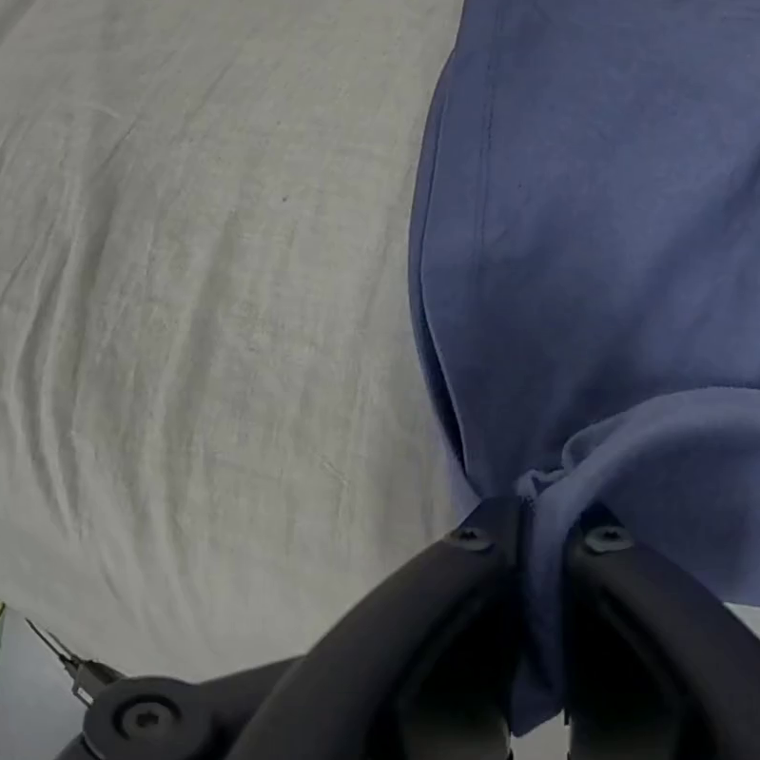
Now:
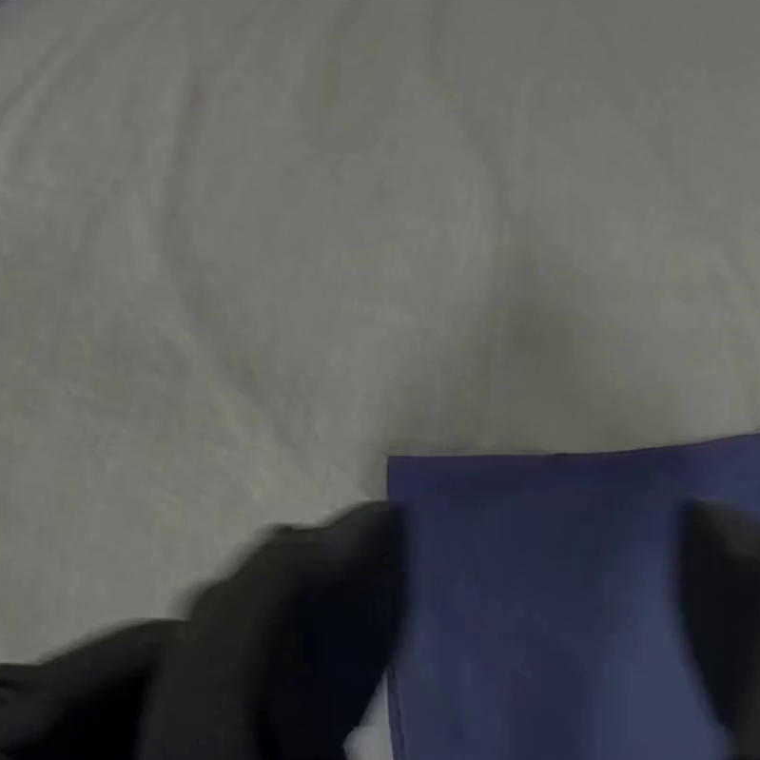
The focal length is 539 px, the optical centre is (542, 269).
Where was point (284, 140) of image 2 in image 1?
out of view
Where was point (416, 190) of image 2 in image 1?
out of view
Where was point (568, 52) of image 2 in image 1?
out of view
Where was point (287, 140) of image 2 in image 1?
out of view
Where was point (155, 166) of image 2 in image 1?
out of view
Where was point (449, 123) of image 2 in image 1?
out of view
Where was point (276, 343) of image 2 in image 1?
out of view
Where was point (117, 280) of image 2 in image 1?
out of view
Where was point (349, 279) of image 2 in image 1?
out of view
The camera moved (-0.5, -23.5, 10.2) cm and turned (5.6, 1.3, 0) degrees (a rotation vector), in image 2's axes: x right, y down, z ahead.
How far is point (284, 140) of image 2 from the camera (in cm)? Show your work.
In image 1: out of view, so can't triangulate
Depth ≈ 30.3 cm
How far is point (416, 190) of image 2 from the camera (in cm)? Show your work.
In image 1: out of view, so can't triangulate
Depth ≈ 28.4 cm
